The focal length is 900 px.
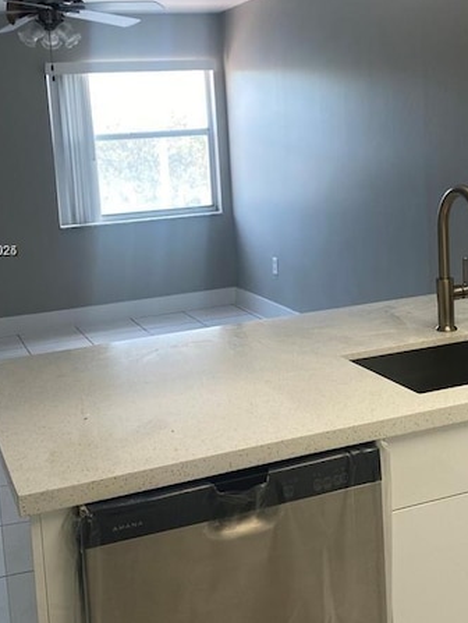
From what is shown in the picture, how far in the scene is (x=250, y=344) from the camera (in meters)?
2.36

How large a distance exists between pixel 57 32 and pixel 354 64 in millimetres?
1723

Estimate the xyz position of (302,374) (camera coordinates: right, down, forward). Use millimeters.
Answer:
(159, 143, 2071)

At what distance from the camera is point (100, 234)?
7.33 meters

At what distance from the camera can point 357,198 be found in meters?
5.40

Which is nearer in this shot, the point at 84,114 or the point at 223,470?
the point at 223,470

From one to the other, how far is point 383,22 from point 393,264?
53.1 inches

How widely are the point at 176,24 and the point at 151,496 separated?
244 inches

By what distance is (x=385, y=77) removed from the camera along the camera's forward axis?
16.1 ft

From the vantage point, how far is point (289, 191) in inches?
251

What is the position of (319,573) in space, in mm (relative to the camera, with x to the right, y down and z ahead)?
(163, 491, 1724)

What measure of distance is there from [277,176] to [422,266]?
6.58 feet

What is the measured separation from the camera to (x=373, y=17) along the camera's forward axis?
4.95m

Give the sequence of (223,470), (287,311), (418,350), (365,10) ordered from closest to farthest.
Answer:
(223,470) → (418,350) → (365,10) → (287,311)

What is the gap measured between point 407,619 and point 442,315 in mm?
836

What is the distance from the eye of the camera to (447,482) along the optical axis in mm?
1841

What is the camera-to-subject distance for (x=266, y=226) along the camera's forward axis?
6.91 meters

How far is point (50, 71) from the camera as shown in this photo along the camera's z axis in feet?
22.6

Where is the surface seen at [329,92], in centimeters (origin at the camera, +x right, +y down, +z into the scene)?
(60, -137, 555)

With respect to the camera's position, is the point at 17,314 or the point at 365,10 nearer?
the point at 365,10

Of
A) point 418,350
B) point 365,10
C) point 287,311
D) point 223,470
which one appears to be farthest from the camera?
point 287,311

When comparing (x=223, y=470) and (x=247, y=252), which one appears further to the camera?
(x=247, y=252)

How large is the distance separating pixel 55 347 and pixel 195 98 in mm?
2469
